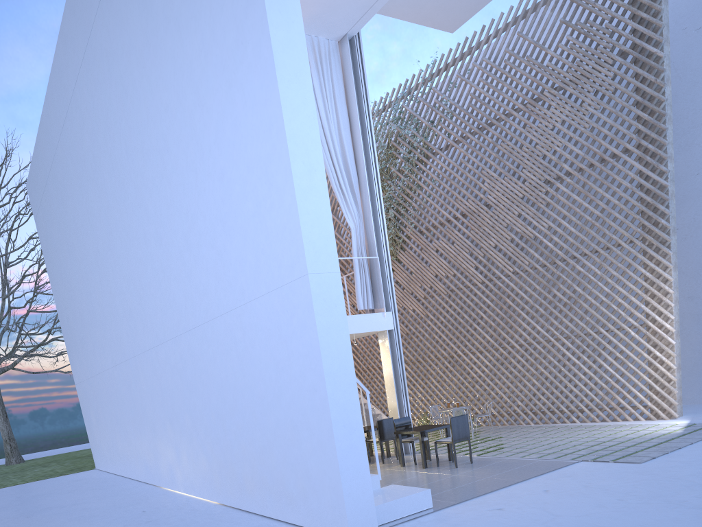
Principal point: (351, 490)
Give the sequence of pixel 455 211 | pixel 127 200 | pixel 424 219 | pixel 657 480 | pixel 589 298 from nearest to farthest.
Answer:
pixel 657 480
pixel 127 200
pixel 589 298
pixel 455 211
pixel 424 219

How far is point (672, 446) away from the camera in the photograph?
13.5ft

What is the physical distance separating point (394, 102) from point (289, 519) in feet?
19.6

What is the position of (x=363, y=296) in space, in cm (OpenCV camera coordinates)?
(12, -185, 537)

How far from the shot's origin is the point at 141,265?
4.87 m

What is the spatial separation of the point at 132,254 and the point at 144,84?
142cm

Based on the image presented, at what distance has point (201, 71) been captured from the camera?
319 centimetres

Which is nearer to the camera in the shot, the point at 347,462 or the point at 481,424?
the point at 347,462

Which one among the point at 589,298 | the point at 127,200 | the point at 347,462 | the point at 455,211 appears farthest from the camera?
the point at 455,211

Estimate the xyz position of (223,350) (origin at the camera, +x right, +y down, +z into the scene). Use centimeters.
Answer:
(-87, -95, 386)

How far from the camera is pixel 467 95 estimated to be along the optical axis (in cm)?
617

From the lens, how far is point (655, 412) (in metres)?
5.50

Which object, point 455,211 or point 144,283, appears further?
point 455,211

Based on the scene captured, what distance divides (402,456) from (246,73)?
2.99 meters

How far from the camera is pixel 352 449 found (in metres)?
3.01

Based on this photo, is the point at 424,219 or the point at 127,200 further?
the point at 424,219

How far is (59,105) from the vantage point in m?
5.83

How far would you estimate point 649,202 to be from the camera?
5.04 metres

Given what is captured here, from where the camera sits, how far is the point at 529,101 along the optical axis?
18.4 feet

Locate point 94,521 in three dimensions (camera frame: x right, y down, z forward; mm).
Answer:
(-2174, 265, 4776)

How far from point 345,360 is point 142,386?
357 centimetres

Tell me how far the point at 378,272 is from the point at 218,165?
2263mm

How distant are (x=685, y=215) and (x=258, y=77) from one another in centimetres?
496
